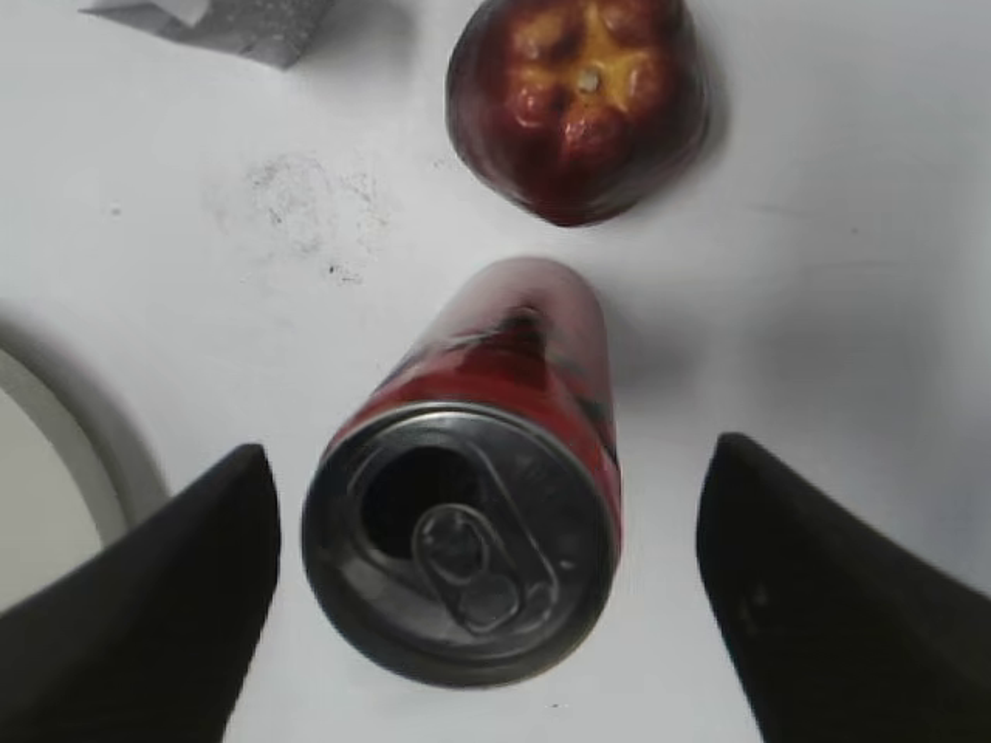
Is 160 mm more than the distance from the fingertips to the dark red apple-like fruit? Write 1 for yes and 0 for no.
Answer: 1
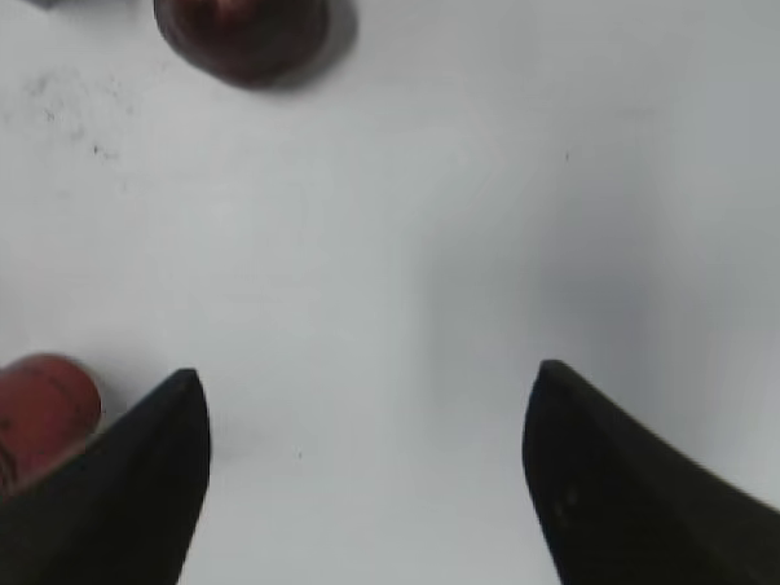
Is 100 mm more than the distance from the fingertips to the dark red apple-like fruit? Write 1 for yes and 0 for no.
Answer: 0
